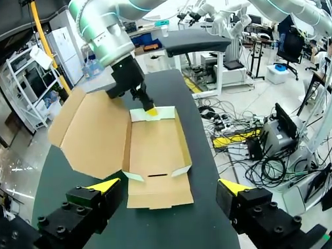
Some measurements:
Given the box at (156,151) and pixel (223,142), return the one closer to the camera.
The box at (156,151)
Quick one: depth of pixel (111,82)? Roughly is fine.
9 feet
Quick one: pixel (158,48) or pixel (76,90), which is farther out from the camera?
Pixel (158,48)
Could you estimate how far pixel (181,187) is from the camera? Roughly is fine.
1 foot
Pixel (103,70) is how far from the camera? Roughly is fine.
12 feet
